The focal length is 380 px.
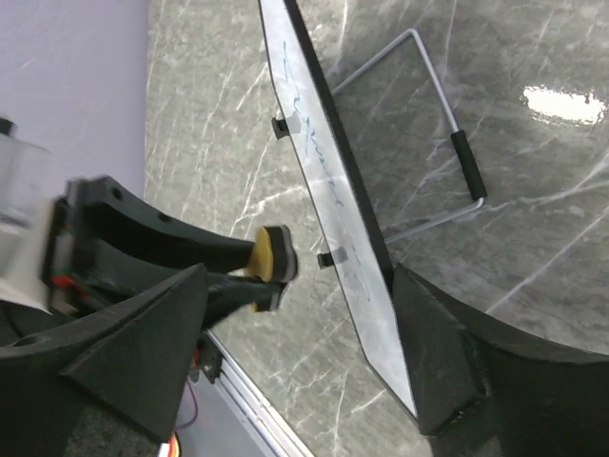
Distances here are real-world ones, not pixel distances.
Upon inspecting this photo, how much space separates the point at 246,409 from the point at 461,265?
0.43 meters

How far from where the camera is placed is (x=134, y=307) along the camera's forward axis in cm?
9.7

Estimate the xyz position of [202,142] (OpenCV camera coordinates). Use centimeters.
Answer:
(-16.5, -12.7, 56.2)

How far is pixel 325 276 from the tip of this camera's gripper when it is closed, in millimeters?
259

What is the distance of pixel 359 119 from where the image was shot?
34.5 centimetres

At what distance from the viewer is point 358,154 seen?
1.150ft

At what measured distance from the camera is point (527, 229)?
25.4cm

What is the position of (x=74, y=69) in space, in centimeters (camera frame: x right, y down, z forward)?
(-40.6, -26.8, 63.2)

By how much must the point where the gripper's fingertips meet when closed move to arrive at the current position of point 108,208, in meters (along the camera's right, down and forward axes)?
(-0.100, -0.028, 0.044)

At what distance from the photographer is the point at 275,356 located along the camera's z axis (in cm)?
49.7

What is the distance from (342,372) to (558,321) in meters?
0.23

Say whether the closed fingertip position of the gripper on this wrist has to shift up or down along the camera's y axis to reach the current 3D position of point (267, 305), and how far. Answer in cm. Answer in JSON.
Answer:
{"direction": "down", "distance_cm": 3.6}

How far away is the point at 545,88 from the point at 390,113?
11.8cm

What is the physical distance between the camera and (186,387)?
0.71 metres

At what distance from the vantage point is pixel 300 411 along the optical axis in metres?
0.47

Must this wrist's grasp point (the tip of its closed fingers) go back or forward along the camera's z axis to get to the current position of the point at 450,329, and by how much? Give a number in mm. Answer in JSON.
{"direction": "back", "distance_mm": 65}

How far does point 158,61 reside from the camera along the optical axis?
63.6 cm

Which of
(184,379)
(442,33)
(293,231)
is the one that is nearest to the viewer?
(184,379)

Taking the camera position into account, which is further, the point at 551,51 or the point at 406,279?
the point at 551,51

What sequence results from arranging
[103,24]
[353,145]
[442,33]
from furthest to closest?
[103,24]
[353,145]
[442,33]

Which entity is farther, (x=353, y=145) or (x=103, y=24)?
(x=103, y=24)

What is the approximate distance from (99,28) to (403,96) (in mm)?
592

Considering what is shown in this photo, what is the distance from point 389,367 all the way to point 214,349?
1.506 feet

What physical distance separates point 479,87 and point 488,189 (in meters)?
0.07

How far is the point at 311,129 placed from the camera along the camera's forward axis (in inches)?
8.80

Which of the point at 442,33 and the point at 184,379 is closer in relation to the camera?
the point at 184,379

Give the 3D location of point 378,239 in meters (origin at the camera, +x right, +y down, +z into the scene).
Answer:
(0.028, 0.005, 0.156)
